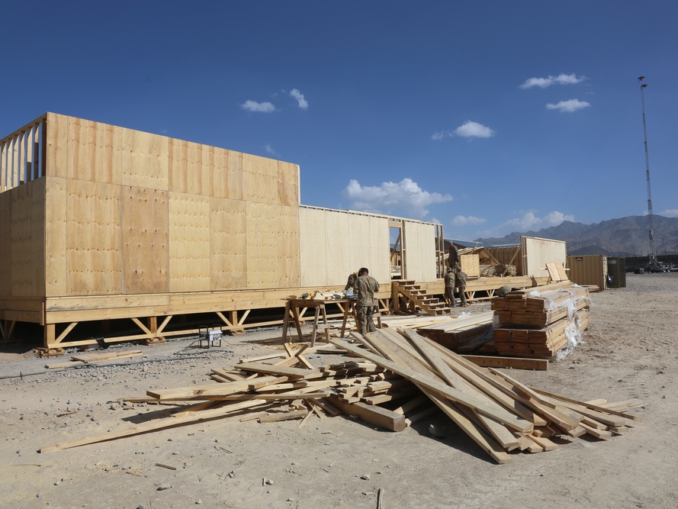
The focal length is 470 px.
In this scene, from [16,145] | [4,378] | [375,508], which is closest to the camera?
[375,508]

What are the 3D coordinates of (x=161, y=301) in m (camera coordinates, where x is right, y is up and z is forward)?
(-4.93, -1.31, 13.16)

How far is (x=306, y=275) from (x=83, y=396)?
1015cm

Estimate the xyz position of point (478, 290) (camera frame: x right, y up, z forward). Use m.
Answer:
(7.44, -1.91, 24.98)

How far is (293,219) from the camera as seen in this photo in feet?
54.7

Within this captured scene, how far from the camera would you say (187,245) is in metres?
13.9

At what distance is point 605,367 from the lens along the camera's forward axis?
8960mm

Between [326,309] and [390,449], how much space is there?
1414cm

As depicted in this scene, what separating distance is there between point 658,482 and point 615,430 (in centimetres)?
130

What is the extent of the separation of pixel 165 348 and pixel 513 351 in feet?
27.7

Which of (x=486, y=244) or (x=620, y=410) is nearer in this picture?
(x=620, y=410)

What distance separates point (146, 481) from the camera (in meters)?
4.21

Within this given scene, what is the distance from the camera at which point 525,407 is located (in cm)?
556

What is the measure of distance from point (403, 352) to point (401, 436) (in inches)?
70.4

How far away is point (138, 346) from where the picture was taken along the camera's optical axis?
12507 millimetres

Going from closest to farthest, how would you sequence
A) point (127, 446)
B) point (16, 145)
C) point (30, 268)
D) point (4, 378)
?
point (127, 446) → point (4, 378) → point (30, 268) → point (16, 145)

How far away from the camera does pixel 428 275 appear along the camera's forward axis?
2213 centimetres

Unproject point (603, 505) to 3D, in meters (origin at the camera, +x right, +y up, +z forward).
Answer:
(2.11, -2.00, 3.72)

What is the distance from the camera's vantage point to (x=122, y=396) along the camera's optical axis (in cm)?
723

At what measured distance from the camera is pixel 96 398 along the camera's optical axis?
714cm

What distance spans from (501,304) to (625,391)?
2.89 m

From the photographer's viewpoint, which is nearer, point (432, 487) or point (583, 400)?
point (432, 487)

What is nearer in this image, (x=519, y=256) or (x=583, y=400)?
(x=583, y=400)
